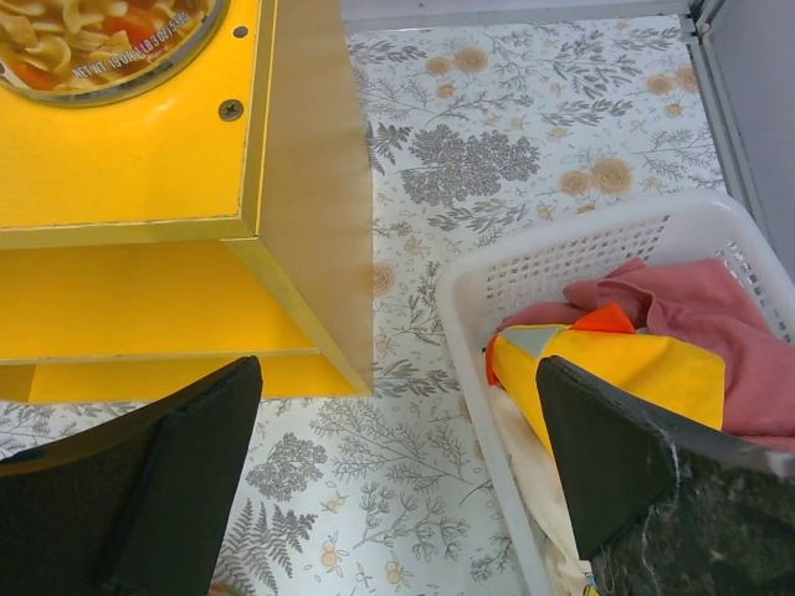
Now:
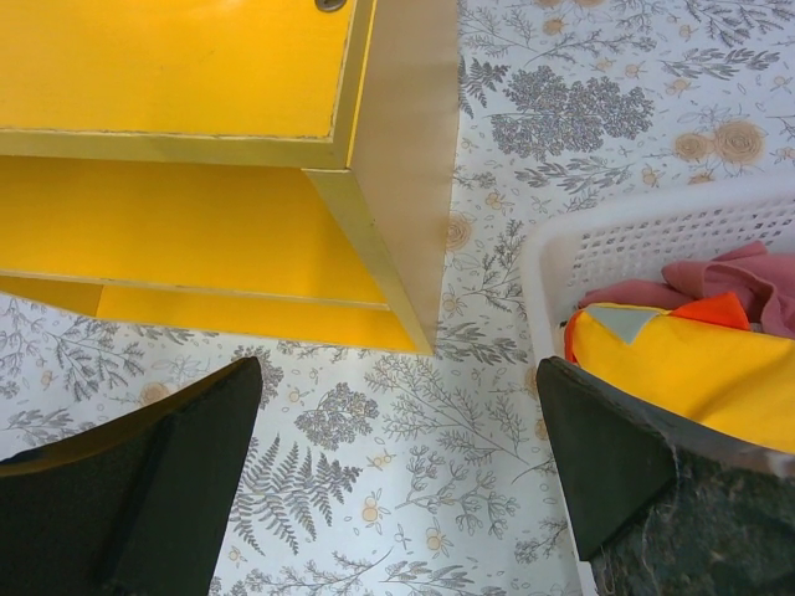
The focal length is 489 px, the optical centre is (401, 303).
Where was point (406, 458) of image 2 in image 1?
[358, 497]
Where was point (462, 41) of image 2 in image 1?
[367, 109]
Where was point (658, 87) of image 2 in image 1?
[541, 135]
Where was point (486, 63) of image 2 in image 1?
[391, 126]
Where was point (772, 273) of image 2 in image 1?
[650, 283]
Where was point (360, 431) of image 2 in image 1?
[311, 478]
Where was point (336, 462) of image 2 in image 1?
[290, 512]
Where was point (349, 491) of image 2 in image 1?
[306, 538]
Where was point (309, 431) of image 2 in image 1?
[261, 485]
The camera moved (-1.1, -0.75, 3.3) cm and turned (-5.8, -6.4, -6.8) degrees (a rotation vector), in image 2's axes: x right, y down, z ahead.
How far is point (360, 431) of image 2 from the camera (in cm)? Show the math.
Same point in image 1: (311, 478)
Lens distortion: small
Corrected for the turn = (311, 478) rotated by (5.8, 6.4, 6.8) degrees = (352, 414)
Shift in y = 414 - 431 = -17 px
Pixels from centre = 414 - 303 = 111 px
Depth = (focal length · move down - pixels from centre · move ahead) / shift = (489 · (-0.75) - 111 · 3.3) / (-17) = (-366.75 - 366.3) / (-17) = -733.05 / (-17) = 43.1 cm
